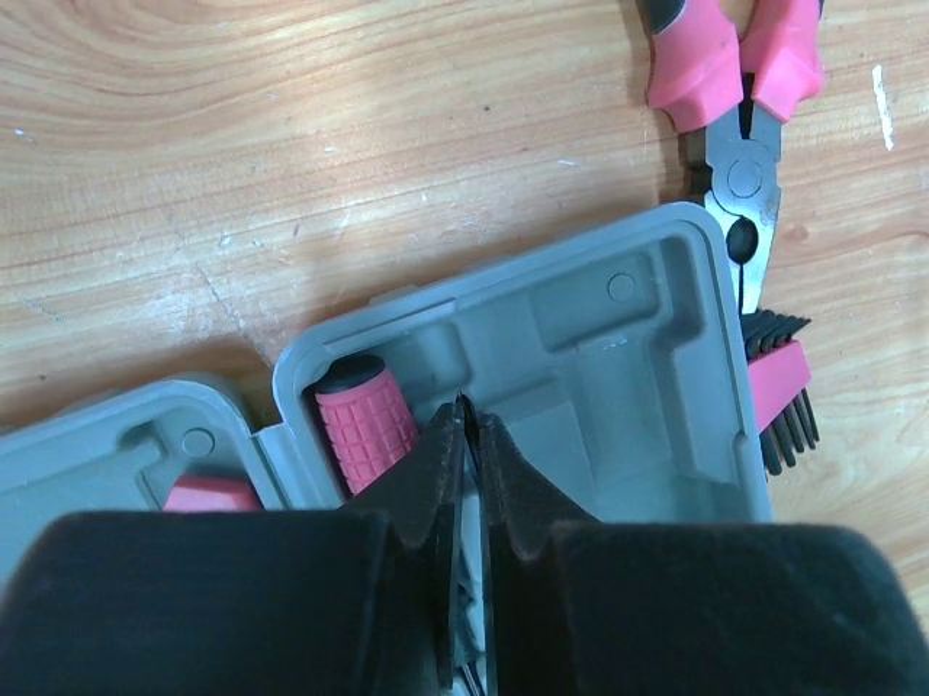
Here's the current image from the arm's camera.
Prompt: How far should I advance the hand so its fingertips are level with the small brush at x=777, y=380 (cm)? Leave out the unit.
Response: 3.2

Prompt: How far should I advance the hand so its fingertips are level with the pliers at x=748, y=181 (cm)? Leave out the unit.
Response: 5.5

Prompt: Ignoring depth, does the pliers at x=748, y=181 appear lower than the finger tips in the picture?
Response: no

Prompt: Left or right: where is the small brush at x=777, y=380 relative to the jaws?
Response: right

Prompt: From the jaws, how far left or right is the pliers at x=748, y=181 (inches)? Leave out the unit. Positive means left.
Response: -2.9

